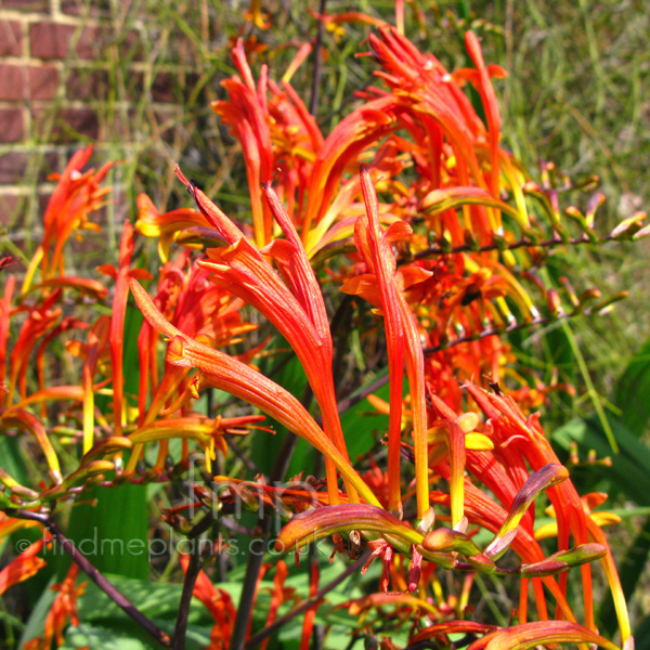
Which of pixel [338, 247] and the red brick at [64, 39] is at the front, depth-wise?
pixel [338, 247]

Which of pixel [532, 47] and pixel [75, 105] is at the front, depth-wise?
pixel [75, 105]

the depth at pixel [143, 23] (metres)? Number only.
1.85

how far apart pixel [532, 47] and the red brick at [64, 39]
(Unit: metres) Number only.
0.96

How much distance lies between pixel [338, 247] and pixel [75, 105], point to point (metres)? Number only.
1.08

